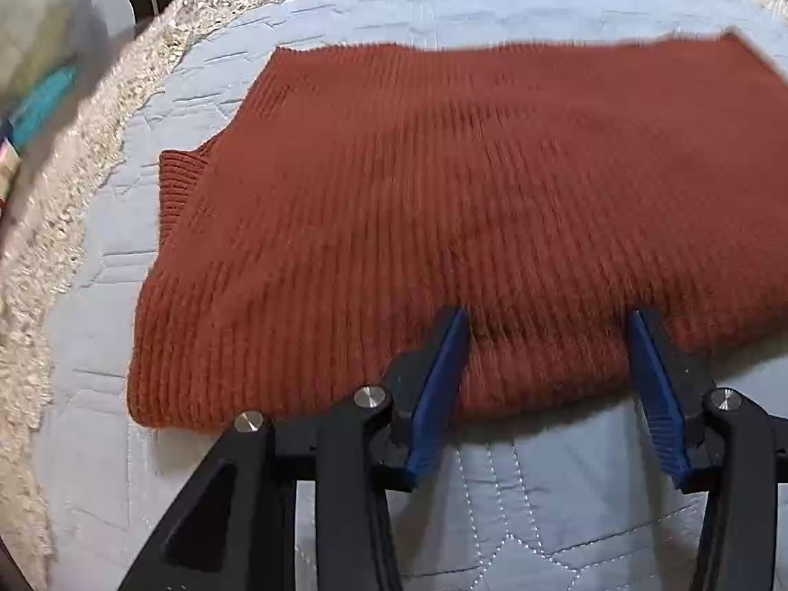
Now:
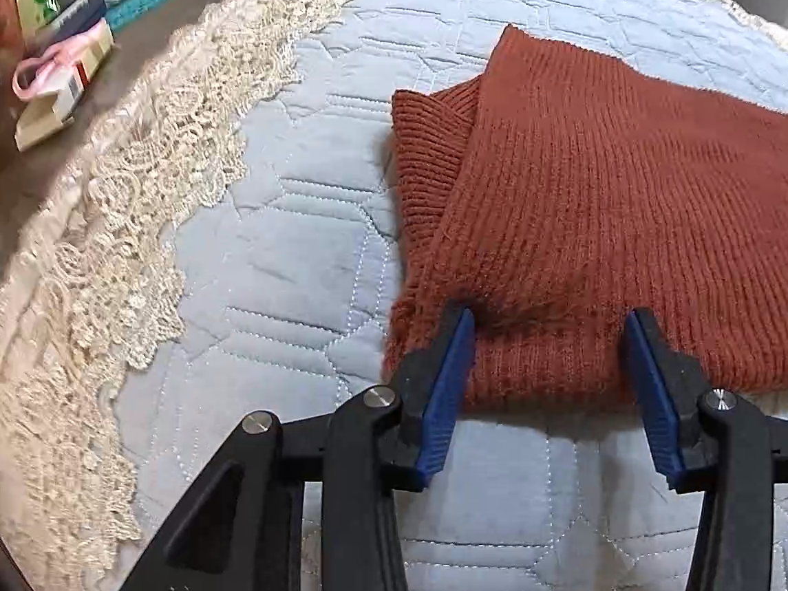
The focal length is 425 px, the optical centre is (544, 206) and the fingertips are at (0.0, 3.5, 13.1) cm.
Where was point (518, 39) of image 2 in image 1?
[281, 59]
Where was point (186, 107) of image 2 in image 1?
[57, 208]
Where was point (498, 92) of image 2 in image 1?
[246, 124]
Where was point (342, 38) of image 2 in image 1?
[159, 107]
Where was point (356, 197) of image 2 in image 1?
[146, 258]
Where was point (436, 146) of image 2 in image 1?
[182, 197]
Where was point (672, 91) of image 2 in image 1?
[455, 56]
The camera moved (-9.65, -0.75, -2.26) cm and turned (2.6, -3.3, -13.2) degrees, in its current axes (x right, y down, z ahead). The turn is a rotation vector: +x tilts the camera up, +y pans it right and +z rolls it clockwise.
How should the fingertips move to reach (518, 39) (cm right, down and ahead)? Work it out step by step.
In image 1: (281, 59)
Lens distortion: too large to triangulate
Depth by eye ≈ 23.2 cm
Right of the camera ≈ -1.5 cm
Down from the camera ≈ -9.6 cm
Offset = (right, down, depth) − fingertips = (-1.5, -9.6, 23.2) − (0.0, 3.5, 13.1) = (-1.5, -13.1, 10.1) cm
If I closed now, would that point be between the fingertips? no
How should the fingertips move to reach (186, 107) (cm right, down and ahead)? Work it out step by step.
In image 1: (57, 208)
Lens distortion: too large to triangulate
Depth by eye ≈ 17.2 cm
Right of the camera ≈ -20.2 cm
Down from the camera ≈ -5.6 cm
Offset = (right, down, depth) − fingertips = (-20.2, -5.6, 17.2) − (0.0, 3.5, 13.1) = (-20.2, -9.1, 4.1) cm
If I closed now, would that point be between the fingertips? no
